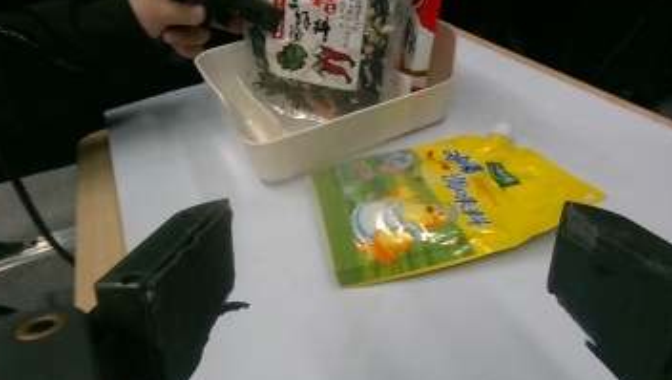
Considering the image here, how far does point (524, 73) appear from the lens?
50.8 centimetres

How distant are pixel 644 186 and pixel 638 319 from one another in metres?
0.336

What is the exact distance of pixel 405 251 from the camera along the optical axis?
290 millimetres

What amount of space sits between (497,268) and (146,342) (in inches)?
10.59

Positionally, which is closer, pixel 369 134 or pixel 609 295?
pixel 609 295

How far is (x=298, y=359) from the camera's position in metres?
0.255

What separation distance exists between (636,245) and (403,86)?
345 mm

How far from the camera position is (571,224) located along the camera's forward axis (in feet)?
0.273

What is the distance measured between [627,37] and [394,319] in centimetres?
148.0

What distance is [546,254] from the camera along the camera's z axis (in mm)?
292

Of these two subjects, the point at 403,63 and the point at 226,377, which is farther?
the point at 403,63

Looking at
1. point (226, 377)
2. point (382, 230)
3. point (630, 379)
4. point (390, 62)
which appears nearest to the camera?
point (630, 379)

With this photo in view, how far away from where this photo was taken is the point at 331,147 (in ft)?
1.267

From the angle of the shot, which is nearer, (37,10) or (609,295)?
(609,295)

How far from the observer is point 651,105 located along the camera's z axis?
148.8 cm

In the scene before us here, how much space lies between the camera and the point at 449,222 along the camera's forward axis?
0.303m

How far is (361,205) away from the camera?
32.6 cm

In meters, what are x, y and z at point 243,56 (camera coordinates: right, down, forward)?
(-0.096, -0.139, 0.439)

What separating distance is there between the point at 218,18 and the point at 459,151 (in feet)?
0.866

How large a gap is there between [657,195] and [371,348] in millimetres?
263

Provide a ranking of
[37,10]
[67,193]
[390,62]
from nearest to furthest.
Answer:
[390,62] < [37,10] < [67,193]

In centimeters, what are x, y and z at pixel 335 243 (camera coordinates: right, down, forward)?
(0.0, 4.0, 30.7)

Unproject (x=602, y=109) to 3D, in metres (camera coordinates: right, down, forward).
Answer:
(0.280, -0.084, 0.427)
